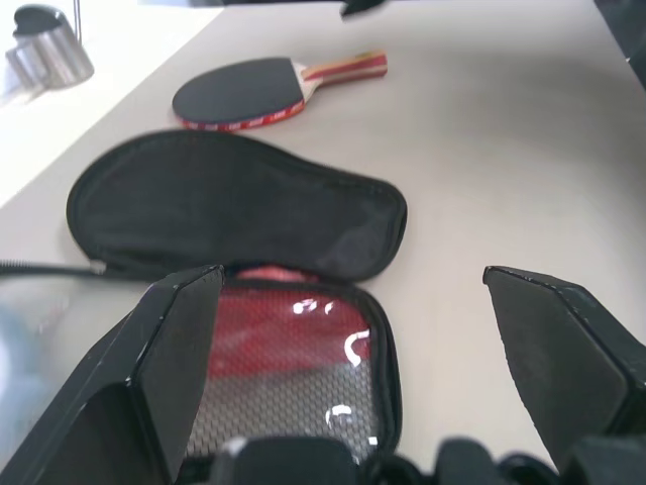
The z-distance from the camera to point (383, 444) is 18 cm.
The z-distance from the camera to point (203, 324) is 9 cm.
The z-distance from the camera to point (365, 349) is 21 cm.
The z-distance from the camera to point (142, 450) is 6 cm.
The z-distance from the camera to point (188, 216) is 31 cm.
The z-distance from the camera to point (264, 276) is 26 cm.
